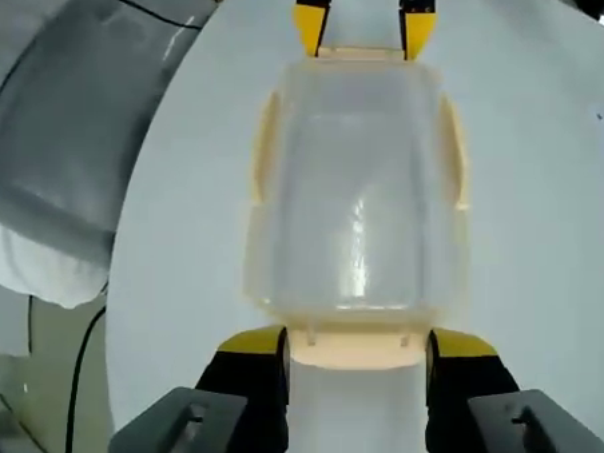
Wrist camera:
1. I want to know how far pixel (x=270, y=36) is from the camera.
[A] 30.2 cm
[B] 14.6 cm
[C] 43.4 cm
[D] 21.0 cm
A
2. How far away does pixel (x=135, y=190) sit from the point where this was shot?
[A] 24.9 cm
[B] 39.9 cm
A
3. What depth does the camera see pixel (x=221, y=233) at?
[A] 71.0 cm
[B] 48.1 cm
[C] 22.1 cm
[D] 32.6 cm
C
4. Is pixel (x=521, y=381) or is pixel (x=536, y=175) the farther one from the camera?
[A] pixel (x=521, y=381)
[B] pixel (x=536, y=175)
B
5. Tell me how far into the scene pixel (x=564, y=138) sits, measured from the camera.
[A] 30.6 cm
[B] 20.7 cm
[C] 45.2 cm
B
